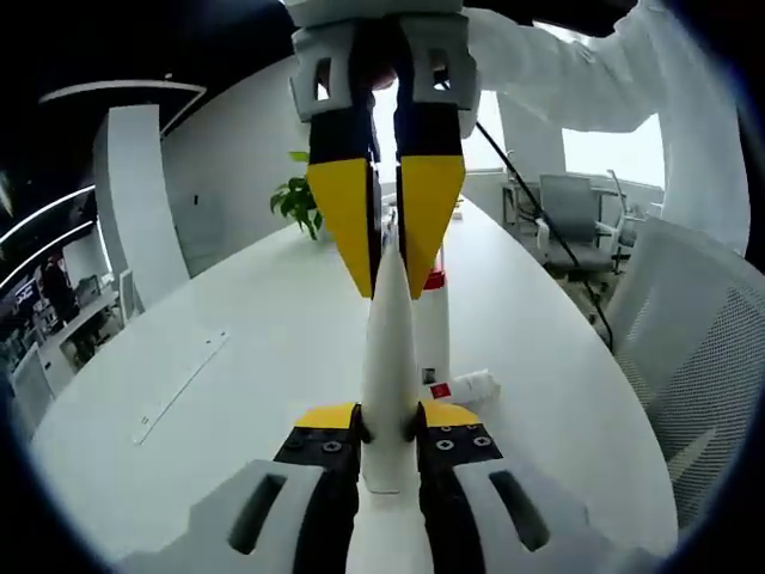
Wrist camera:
[request] Would getting the potted plant to the white squeeze tube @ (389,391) involve moving it closer to the camera or farther from the camera? Answer in JSON.
[reply] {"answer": "closer"}
[request] Does the potted plant need to move down or up in the image so that it reaches the white squeeze tube? Answer in JSON.
[reply] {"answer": "down"}
[request] Based on the image, is the white squeeze tube less than 4 cm across? Answer in JSON.
[reply] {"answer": true}
